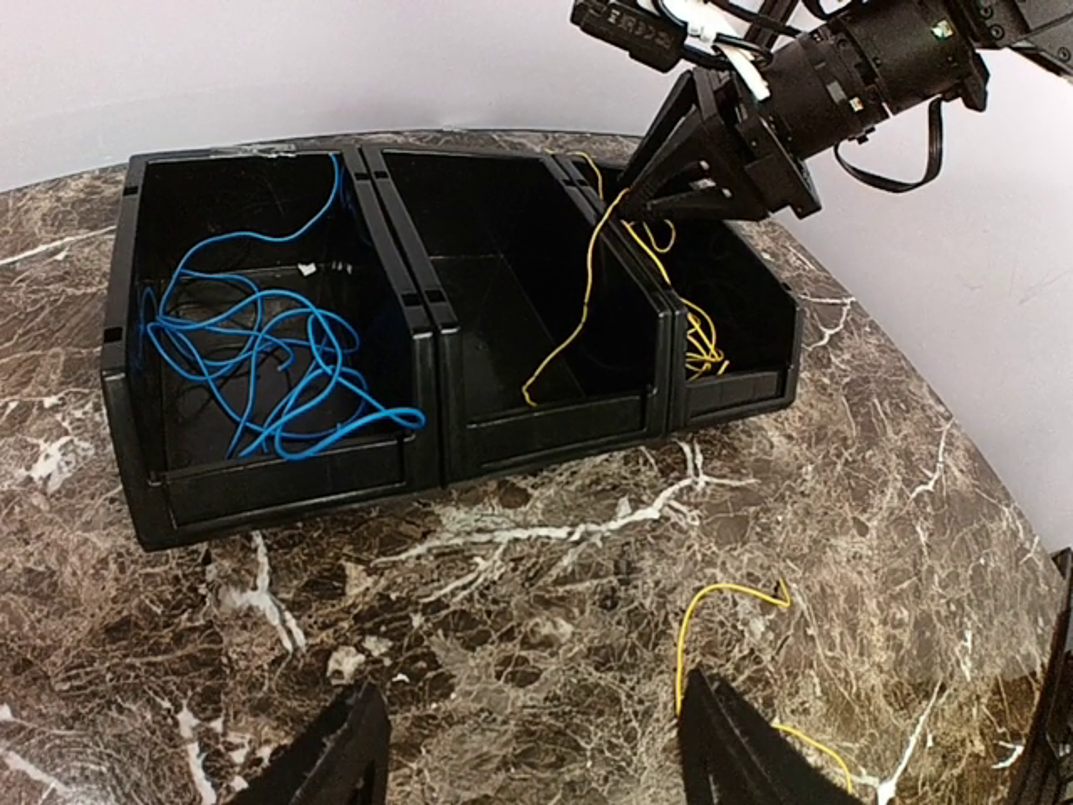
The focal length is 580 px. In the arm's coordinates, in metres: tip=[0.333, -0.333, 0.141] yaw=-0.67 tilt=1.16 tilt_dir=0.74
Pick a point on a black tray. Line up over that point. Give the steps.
Black tray: at (188, 493)
Going straight down, the gripper lands at: (419, 763)
Offset right in the image ≈ -0.097 m
Offset up in the image ≈ 0.072 m
Image right, in the arm's axes = (cos(yaw), sin(yaw)) = (cos(-0.67), sin(-0.67)) = (0.784, -0.621)
Image up, in the arm's axes = (-sin(yaw), cos(yaw)) = (0.621, 0.784)
Move = offset right × image right + offset up × image up = -0.097 × (0.784, -0.621) + 0.072 × (0.621, 0.784) = (-0.031, 0.117) m
New position = tip + move = (0.333, -0.333) + (-0.031, 0.117) = (0.302, -0.216) m
Distance to move = √((-0.031)² + 0.117²) = 0.121 m
Lined up already (within 0.02 m)? 0.121 ≥ 0.02, so no
